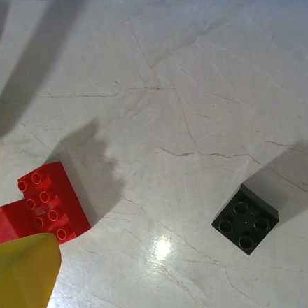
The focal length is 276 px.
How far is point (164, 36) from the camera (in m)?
0.20
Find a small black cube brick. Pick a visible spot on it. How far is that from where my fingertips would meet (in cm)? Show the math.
Where the fingertips would meet: pixel (194, 247), depth ≈ 9.3 cm
Small black cube brick: pixel (246, 220), depth ≈ 17.8 cm
Forward = object depth - fingertip depth = 17.8 - 9.3 = 8.5 cm
Right of the fingertips ≈ 3.5 cm
Down from the fingertips ≈ 1.4 cm
Straight-line distance = sqrt(forward^2 + right^2 + down^2) = sqrt(8.5^2 + 3.5^2 + 1.4^2) = 9.3 cm
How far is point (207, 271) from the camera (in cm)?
20.9
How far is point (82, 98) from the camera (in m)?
0.23
